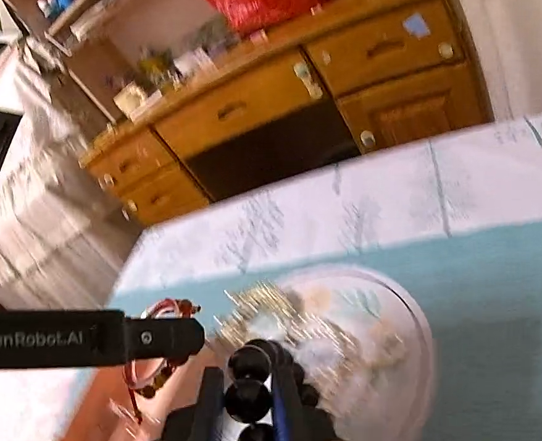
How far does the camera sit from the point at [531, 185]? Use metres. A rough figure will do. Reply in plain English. It's 0.27 m away.
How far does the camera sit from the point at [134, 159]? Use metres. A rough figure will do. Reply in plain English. It's 1.12 m away.
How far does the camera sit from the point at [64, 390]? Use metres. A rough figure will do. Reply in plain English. It's 0.63 m away.
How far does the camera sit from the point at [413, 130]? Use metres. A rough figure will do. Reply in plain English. It's 0.86 m away.
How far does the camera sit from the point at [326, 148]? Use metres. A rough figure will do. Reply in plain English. It's 1.31 m away.
